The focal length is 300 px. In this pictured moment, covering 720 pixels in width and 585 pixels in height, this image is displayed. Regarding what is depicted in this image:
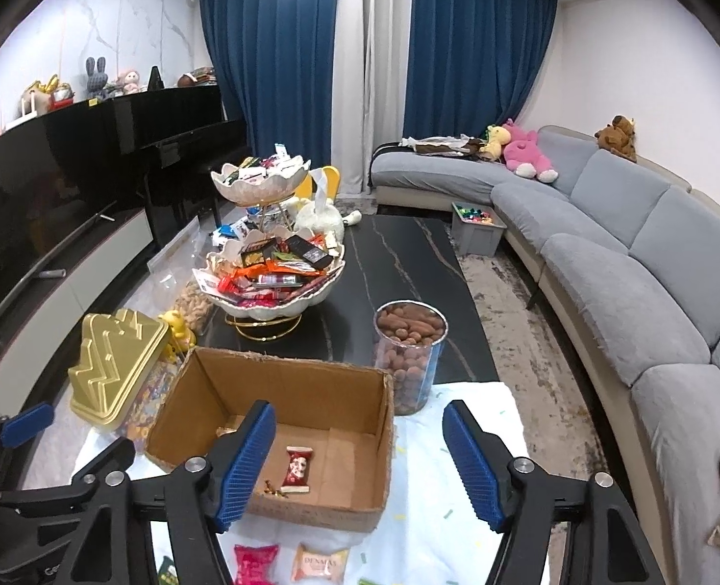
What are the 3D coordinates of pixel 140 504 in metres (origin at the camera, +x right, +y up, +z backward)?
(-0.067, -0.062, -0.056)

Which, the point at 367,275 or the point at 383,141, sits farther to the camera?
the point at 383,141

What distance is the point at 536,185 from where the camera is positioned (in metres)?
1.674

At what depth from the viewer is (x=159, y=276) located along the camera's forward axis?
481 mm

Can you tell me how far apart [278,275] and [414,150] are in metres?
1.707

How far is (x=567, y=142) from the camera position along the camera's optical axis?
5.446ft

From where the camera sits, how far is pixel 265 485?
0.316 m

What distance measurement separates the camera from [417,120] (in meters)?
2.224

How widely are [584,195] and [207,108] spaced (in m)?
2.882

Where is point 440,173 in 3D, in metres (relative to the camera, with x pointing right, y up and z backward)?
(0.482, 0.725, -1.679)

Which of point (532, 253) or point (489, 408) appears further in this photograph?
point (532, 253)

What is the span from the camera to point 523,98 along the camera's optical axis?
6.427ft

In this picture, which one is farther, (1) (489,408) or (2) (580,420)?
(2) (580,420)

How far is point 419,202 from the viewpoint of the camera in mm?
1798

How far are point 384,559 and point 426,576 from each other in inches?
2.22

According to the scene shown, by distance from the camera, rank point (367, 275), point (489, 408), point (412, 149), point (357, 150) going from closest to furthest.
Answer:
point (489, 408) → point (367, 275) → point (412, 149) → point (357, 150)

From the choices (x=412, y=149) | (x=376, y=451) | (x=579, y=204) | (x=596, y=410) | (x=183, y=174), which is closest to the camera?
(x=376, y=451)

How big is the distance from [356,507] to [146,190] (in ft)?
5.924

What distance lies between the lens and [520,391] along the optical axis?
0.906 m

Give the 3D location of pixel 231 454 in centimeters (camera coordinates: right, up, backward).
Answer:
(-4.2, -5.2, -8.1)

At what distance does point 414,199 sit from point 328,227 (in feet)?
3.937

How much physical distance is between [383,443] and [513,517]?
0.818ft

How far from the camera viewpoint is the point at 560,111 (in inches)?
74.72
